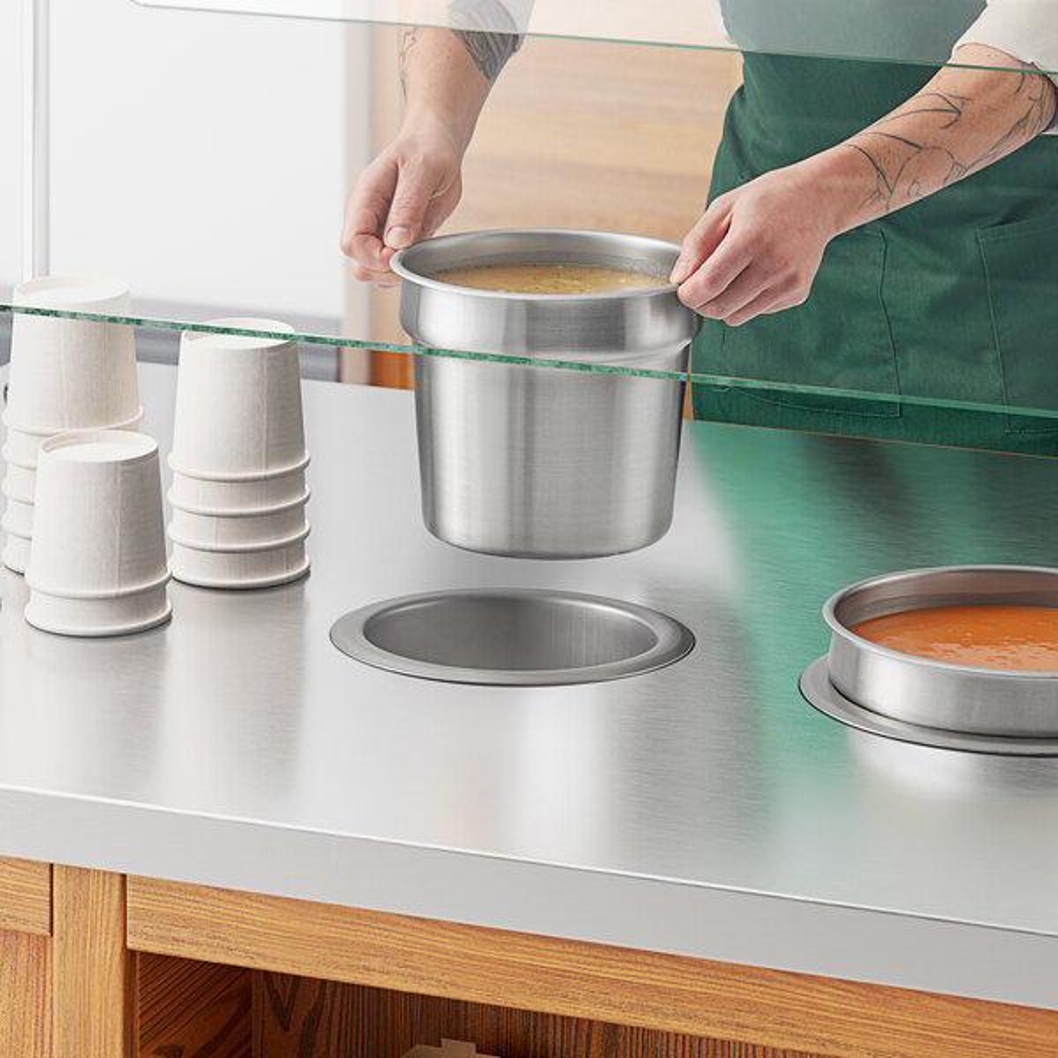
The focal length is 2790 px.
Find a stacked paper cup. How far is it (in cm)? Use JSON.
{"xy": [240, 461], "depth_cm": 226.5}
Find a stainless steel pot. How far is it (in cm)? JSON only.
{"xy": [545, 417], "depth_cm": 209.6}
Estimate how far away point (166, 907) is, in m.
1.938
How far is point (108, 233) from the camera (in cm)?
188.3
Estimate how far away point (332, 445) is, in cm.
267.7
